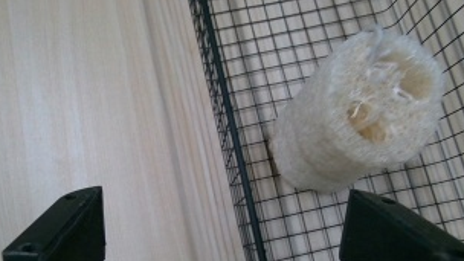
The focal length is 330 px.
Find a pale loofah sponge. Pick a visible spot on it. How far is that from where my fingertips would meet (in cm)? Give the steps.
Where the fingertips would meet: pixel (216, 200), depth ≈ 11.2 cm
Pale loofah sponge: pixel (356, 124), depth ≈ 15.0 cm
Forward = object depth - fingertip depth = 15.0 - 11.2 = 3.8 cm
Right of the fingertips ≈ 6.7 cm
Down from the fingertips ≈ -3.2 cm
Total distance = √(forward² + right² + down²) = √(3.8² + 6.7² + (-3.2)²) = 8.3 cm
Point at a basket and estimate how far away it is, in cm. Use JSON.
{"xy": [266, 38], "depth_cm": 24.3}
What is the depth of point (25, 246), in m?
0.066
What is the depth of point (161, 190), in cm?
22.7
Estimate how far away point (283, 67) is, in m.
0.239
